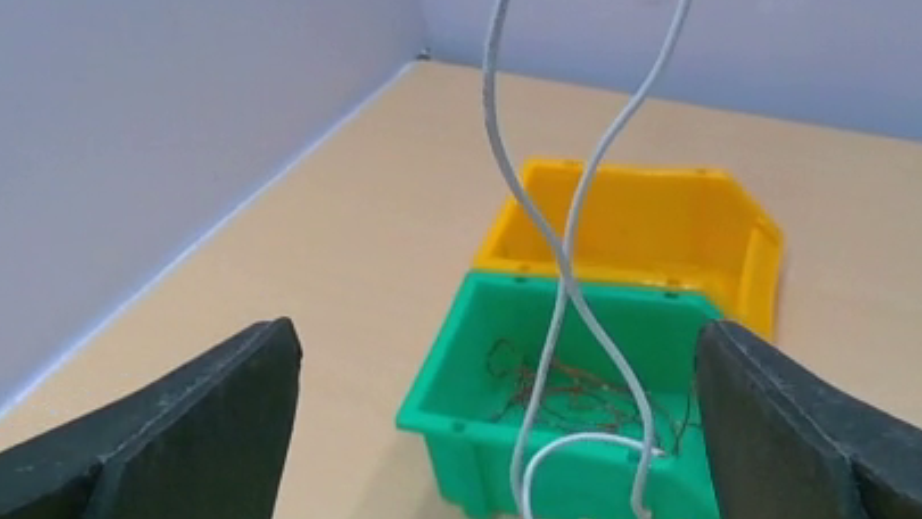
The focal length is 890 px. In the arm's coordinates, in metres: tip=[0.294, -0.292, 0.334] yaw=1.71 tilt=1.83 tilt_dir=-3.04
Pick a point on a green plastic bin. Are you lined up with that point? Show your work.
Green plastic bin: at (470, 388)
Spot straight below the gripper: below the picture
Offset right in the picture ≈ -0.065 m
Offset up in the picture ≈ 0.265 m
Picture right, in the arm's axes = (cos(yaw), sin(yaw)) = (cos(1.71), sin(1.71)) = (-0.139, 0.990)
Picture up, in the arm's axes = (-sin(yaw), cos(yaw)) = (-0.990, -0.139)
Move = offset right × picture right + offset up × picture up = -0.065 × (-0.139, 0.990) + 0.265 × (-0.990, -0.139) = (-0.253, -0.101) m
Target = tip + move = (0.294, -0.292) + (-0.253, -0.101) = (0.041, -0.393) m
Length of the move = √((-0.253)² + (-0.101)²) = 0.272 m
Lined up (within 0.02 m)? 0.272 ≥ 0.02, so no
